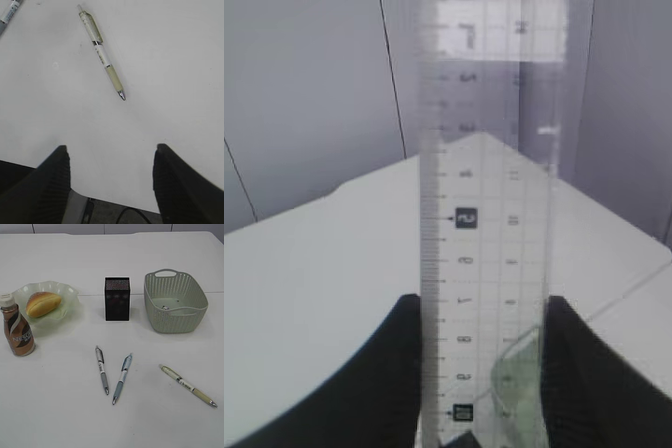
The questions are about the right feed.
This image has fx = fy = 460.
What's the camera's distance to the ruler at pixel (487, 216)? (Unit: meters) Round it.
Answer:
0.11 meters
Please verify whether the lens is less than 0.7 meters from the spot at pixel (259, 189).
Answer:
No
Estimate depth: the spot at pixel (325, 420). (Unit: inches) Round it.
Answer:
3 inches
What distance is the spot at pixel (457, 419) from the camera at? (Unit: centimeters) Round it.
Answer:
12 centimeters
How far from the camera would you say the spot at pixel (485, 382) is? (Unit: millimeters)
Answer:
121 millimeters
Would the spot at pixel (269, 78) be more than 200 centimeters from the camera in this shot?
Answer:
No
